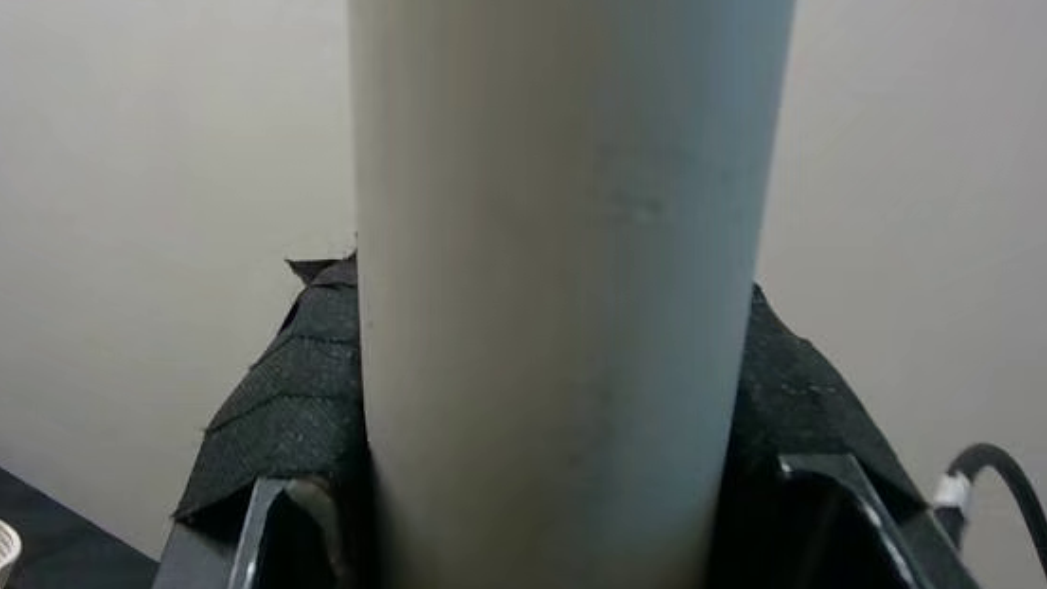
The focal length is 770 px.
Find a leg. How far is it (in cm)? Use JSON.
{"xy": [582, 180], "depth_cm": 5.5}
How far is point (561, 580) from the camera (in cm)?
6.1
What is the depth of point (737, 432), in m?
0.064
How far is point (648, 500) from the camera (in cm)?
6.0
